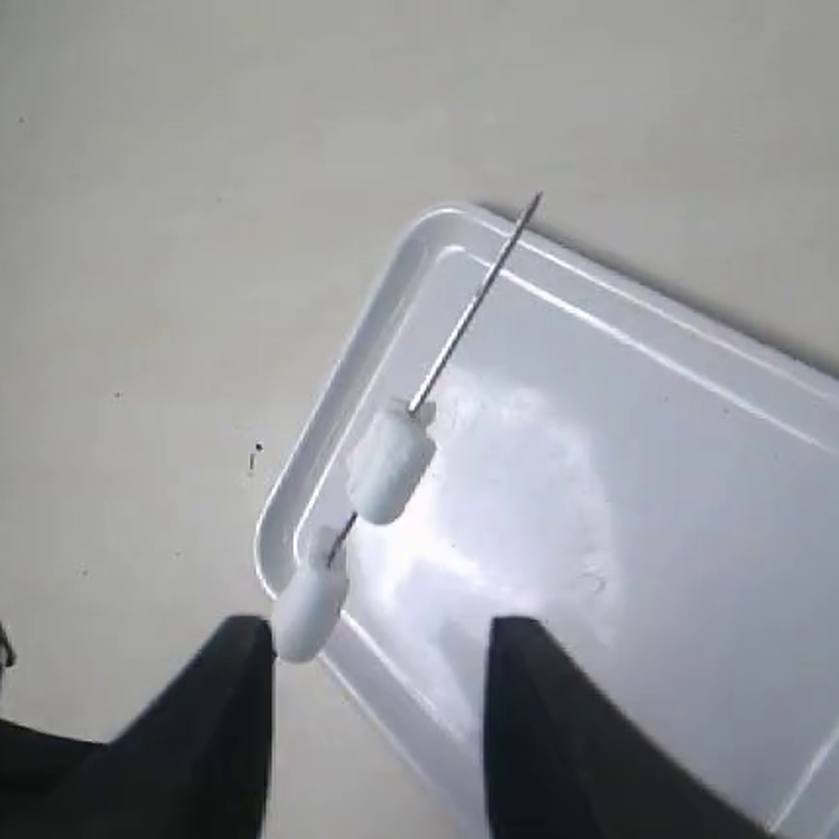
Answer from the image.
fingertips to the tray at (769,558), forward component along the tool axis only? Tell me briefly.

0.155 m.

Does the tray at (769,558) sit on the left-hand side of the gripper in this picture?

no

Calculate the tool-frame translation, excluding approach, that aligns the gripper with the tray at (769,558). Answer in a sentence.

The gripper should go 0.117 m to the right and 0.066 m down.

